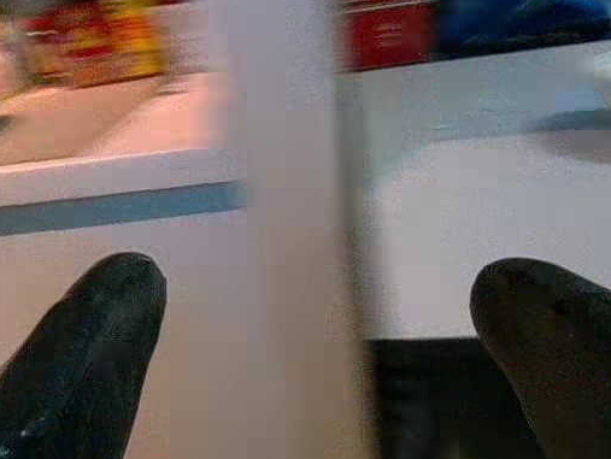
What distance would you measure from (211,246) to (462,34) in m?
0.755

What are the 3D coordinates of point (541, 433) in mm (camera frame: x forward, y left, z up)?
(83, -39, -34)

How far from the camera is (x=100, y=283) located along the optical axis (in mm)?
82

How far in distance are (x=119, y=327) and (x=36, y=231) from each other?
0.456 m

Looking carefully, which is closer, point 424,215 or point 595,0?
point 424,215

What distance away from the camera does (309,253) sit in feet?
1.462

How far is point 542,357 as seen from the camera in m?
0.084

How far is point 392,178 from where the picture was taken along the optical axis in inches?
20.15

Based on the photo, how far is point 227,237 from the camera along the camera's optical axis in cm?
44.7

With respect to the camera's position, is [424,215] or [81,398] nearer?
[81,398]

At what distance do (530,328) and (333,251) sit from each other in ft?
1.165

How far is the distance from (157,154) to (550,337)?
0.367 m

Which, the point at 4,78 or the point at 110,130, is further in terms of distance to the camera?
the point at 4,78

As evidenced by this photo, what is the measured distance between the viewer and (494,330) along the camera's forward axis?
9.7 centimetres

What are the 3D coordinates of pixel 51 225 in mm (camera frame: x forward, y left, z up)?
(461, 245, 3)

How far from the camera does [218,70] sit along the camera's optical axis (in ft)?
1.185

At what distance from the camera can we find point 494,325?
0.317 feet

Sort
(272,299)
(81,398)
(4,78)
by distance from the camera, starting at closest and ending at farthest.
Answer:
1. (81,398)
2. (272,299)
3. (4,78)

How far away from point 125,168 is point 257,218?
0.119m

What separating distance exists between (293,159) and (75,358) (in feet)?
1.116

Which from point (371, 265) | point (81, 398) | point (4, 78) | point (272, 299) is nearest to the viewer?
point (81, 398)

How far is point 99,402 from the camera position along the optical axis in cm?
6.7

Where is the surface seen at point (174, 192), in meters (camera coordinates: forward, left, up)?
(0.426, 0.116, 0.033)
